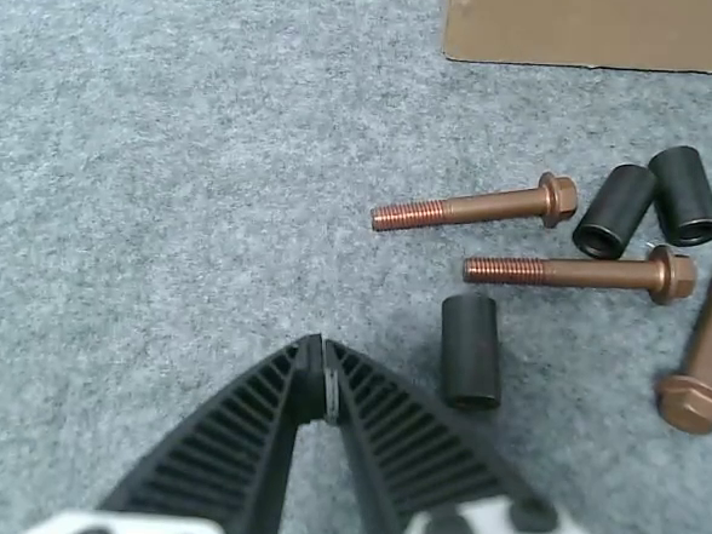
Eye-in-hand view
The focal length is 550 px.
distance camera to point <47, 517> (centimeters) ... 12.8
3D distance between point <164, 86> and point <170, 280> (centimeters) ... 6.6
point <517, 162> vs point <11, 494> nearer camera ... point <11, 494>
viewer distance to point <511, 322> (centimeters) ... 15.9
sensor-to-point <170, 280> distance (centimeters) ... 15.5
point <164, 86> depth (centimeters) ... 17.6
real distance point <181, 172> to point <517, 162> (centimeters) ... 10.5
